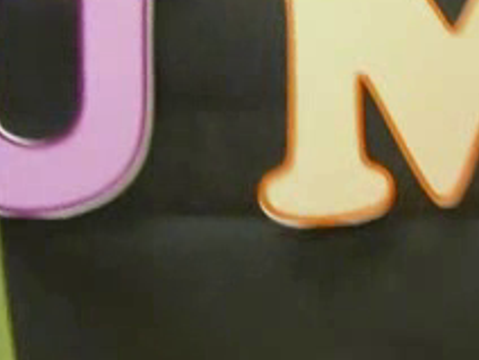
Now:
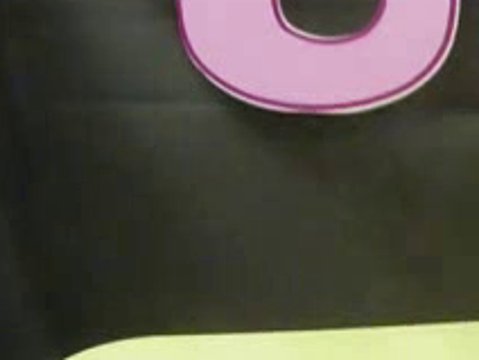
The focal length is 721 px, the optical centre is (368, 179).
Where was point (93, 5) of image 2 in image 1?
out of view
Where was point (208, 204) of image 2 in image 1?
out of view
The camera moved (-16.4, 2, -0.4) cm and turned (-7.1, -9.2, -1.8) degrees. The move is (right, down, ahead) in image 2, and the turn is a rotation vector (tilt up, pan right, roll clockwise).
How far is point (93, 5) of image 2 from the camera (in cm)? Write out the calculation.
Match in image 1: out of view, so can't triangulate
Depth ≈ 66.0 cm
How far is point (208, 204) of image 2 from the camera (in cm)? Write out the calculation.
Match in image 1: out of view, so can't triangulate
Depth ≈ 69.9 cm
